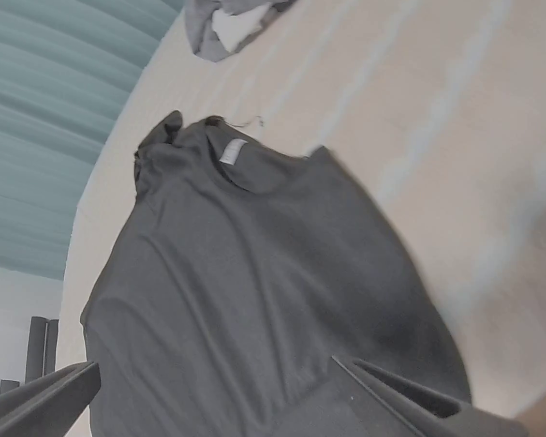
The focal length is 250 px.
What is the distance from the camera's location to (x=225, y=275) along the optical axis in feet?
0.718

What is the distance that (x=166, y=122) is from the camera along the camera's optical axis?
39.7 centimetres

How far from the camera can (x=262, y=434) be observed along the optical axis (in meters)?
0.143

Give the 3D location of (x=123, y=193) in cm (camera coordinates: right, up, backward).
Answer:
(-36.3, 6.7, -54.4)

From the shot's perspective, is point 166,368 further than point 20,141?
No

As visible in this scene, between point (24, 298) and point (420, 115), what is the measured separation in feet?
9.320

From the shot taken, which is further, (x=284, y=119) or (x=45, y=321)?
(x=45, y=321)

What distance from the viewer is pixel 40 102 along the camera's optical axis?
101.3cm

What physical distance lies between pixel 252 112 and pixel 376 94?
14.6cm

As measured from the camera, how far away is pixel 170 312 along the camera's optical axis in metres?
0.255

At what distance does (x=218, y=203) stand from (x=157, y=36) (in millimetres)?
1500

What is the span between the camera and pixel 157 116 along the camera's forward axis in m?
0.539

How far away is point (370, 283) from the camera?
0.143 meters

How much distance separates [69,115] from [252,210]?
167.4 cm

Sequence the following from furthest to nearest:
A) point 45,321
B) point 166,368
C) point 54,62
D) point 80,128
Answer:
1. point 45,321
2. point 80,128
3. point 54,62
4. point 166,368

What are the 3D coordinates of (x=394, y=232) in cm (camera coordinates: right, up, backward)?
(7.4, -0.8, -15.0)

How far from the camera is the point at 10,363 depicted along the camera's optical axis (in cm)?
112.4

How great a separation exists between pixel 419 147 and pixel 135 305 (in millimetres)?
377

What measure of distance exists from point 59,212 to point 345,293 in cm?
219.8

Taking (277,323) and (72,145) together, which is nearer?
(277,323)

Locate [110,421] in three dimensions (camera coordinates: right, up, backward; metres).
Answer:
(-0.246, -0.334, -0.272)

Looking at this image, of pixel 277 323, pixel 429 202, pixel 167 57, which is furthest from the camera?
pixel 167 57

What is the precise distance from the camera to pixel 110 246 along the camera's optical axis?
1.620 ft
